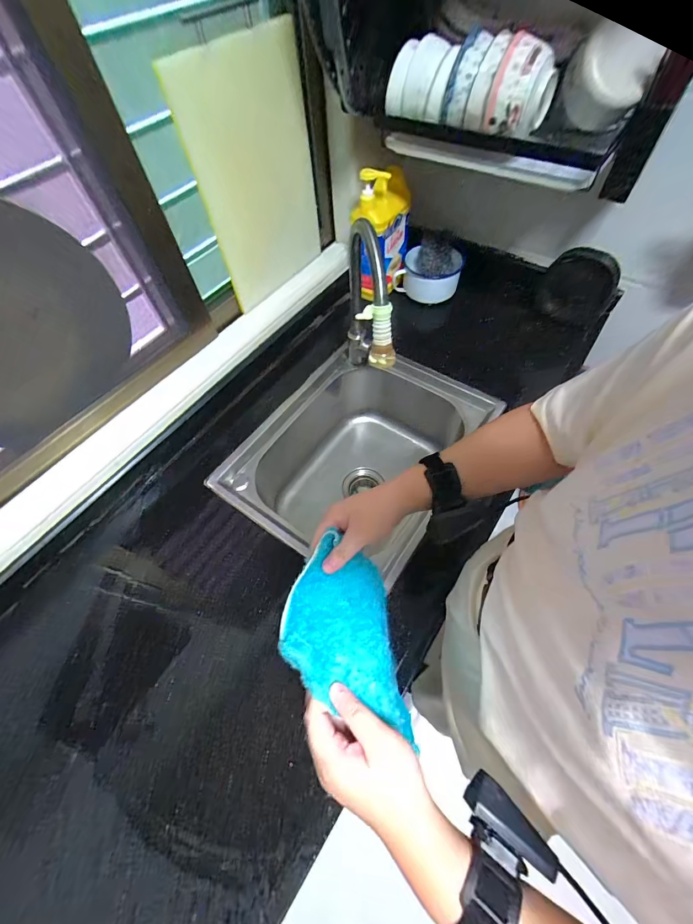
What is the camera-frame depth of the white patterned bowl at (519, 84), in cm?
54.2
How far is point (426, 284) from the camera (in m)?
0.925
